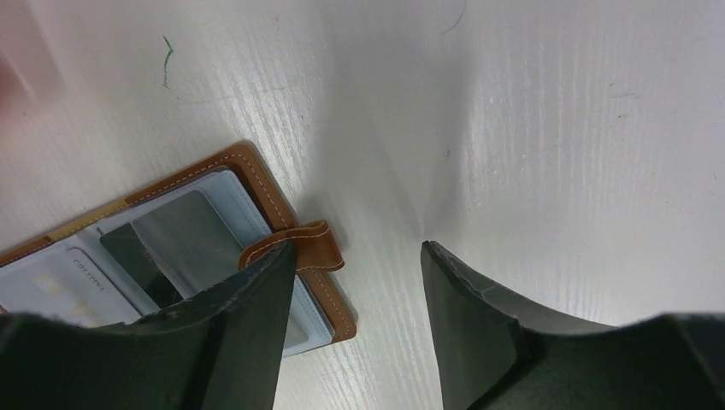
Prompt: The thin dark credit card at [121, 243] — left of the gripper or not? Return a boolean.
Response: true

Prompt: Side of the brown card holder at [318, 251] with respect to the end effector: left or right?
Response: left

